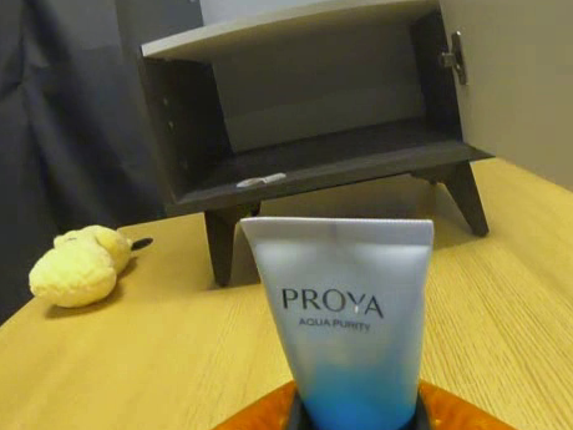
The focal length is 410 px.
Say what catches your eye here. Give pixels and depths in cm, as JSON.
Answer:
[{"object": "white-to-blue cosmetic tube", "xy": [346, 332], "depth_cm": 9.8}, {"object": "dark cabinet", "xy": [294, 8], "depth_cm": 36.9}, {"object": "yellow plush toy", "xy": [80, 266], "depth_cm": 50.4}]

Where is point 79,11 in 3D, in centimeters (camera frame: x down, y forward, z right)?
(-63.3, 90.7, -62.1)

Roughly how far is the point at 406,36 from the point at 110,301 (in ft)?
2.147

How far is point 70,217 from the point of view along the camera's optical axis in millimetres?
959

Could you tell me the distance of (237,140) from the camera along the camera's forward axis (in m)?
0.697

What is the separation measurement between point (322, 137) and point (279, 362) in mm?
433

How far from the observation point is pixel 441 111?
52.2cm

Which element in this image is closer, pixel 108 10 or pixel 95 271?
pixel 95 271

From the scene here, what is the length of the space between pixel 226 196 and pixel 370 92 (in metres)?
0.349

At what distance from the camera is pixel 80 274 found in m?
0.500

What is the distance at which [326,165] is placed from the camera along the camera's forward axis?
1.502 feet

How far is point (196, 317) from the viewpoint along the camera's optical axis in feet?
1.452

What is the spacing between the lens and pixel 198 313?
0.450m

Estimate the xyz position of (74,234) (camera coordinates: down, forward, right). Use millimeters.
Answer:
(35, 575, -333)

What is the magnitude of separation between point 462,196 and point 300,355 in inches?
16.41

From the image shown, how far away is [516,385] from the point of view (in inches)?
8.45

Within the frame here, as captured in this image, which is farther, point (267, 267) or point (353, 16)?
point (353, 16)

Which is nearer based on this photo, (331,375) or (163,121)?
(331,375)
